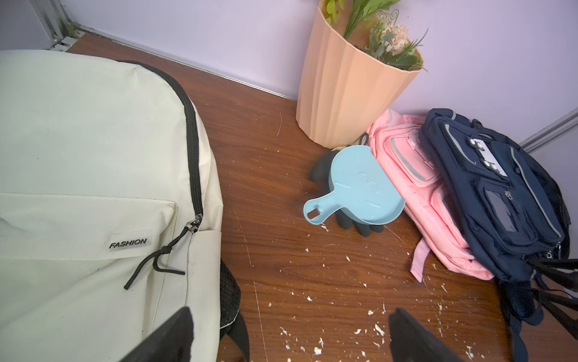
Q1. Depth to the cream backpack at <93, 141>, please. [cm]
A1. 24.6 cm.

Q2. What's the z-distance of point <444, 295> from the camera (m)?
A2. 0.357 m.

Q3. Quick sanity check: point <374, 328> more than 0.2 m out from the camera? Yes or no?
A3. Yes.

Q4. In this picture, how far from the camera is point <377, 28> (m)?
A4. 0.328 m.

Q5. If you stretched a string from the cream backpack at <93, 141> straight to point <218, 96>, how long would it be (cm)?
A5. 23.1 cm.

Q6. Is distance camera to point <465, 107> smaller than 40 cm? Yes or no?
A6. No.

